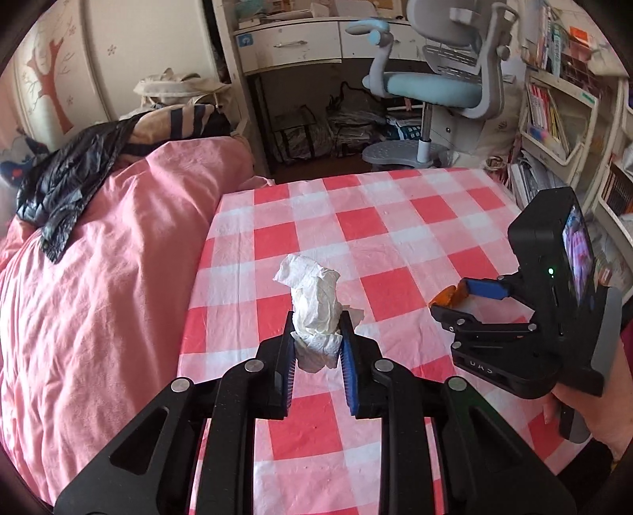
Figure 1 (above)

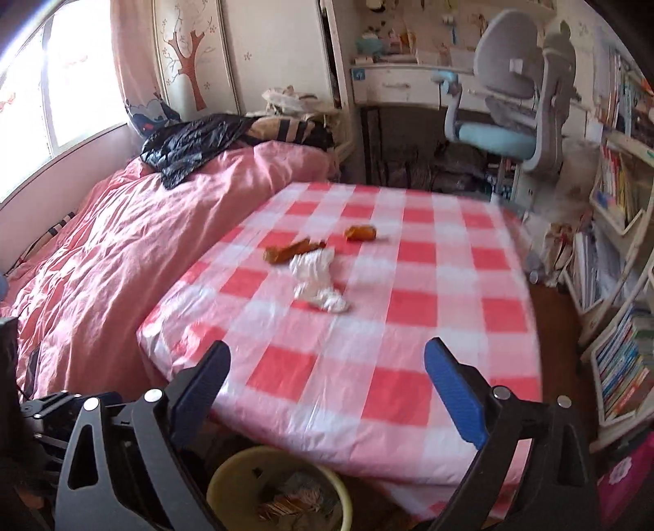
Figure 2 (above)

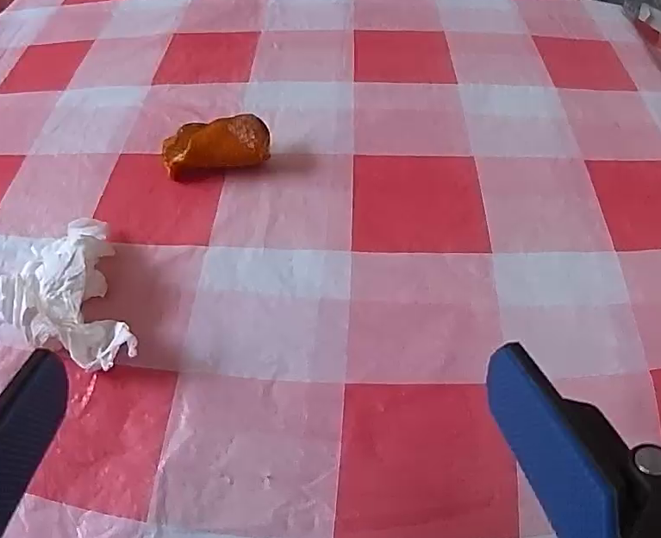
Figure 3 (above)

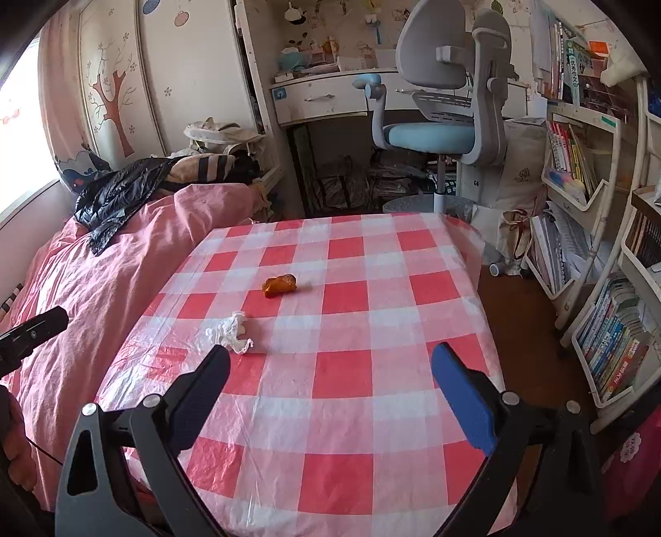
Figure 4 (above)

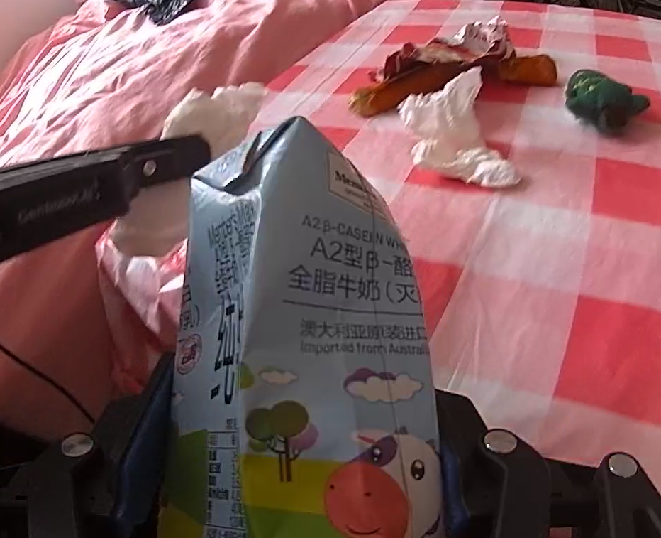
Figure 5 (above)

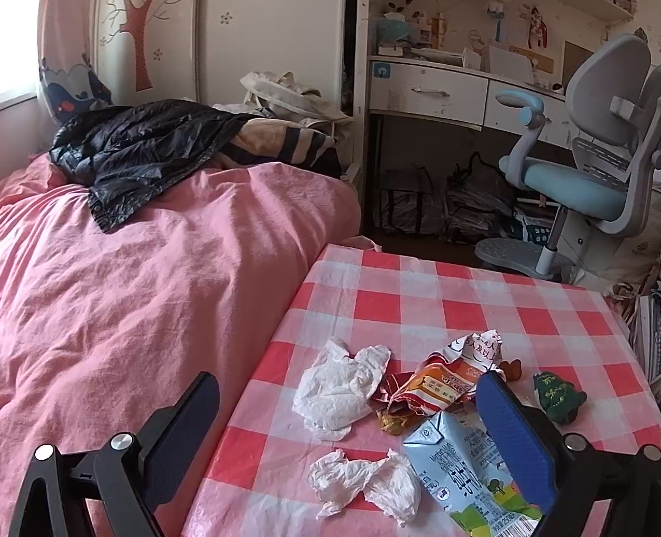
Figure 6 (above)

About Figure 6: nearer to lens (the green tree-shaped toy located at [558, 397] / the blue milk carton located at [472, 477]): the blue milk carton
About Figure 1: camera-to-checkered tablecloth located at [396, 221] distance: 30 cm
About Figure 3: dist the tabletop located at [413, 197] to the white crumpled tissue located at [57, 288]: 14 cm
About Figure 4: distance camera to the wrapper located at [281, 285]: 33 cm
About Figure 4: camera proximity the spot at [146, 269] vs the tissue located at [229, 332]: the tissue located at [229, 332]
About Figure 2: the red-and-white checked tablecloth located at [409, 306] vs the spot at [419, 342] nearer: the spot at [419, 342]
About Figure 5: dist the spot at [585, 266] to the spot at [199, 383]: 17 cm
